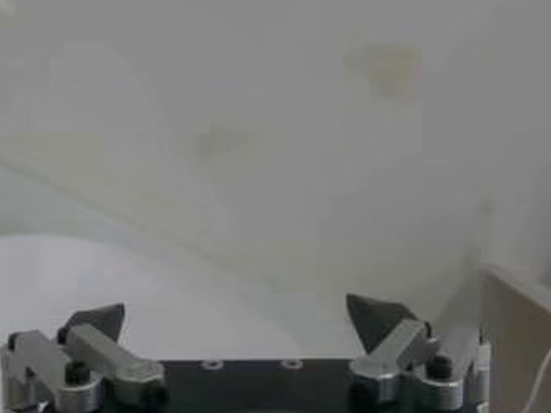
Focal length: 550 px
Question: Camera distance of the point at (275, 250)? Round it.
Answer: around 0.74 meters

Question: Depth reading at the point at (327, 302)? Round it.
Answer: around 0.77 meters

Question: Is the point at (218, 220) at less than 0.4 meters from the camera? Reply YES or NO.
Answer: NO

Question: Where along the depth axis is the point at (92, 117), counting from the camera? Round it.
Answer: around 0.67 meters

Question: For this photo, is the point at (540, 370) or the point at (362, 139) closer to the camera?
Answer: the point at (540, 370)

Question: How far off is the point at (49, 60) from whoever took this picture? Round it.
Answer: around 0.64 meters

